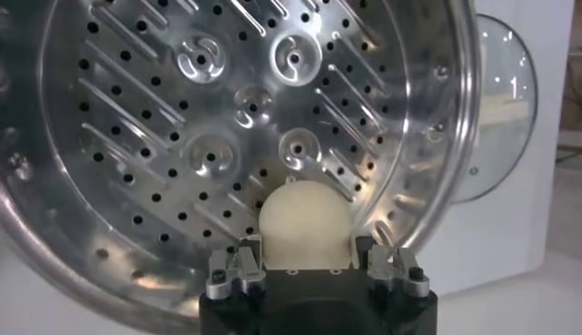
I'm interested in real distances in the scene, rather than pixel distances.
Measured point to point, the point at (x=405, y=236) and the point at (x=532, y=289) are 508 millimetres apart.
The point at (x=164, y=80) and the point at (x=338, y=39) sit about 142 millimetres from each other.
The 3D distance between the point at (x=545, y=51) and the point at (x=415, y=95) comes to 406 millimetres.
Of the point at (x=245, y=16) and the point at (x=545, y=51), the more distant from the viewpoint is the point at (x=545, y=51).
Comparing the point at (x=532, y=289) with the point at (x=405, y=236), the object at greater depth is the point at (x=532, y=289).
